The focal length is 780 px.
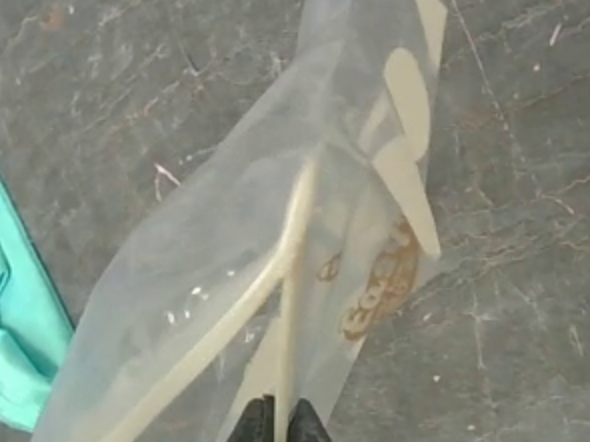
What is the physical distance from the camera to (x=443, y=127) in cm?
33.5

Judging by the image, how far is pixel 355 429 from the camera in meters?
0.37

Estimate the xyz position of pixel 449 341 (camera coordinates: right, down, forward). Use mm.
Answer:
(67, 52, 335)

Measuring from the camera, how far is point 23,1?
528mm

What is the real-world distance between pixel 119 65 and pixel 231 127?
0.10m

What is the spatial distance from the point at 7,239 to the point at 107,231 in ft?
0.36

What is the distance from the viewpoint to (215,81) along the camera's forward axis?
1.374 feet

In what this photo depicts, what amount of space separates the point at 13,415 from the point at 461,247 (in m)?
0.35

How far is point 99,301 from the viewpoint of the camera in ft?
1.58

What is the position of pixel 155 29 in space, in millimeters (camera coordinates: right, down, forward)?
(-77, -105, 447)

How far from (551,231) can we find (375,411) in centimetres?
11.8

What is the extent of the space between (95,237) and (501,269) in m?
0.27

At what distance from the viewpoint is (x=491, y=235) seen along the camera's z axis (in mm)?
322

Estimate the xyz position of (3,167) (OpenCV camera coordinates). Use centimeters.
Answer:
(-20.5, -3.7, 55.4)

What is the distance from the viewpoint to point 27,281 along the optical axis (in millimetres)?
535

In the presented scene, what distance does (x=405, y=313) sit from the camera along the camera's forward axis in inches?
13.72

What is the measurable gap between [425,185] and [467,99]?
39 mm

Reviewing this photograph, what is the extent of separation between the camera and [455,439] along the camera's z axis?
33.3 centimetres
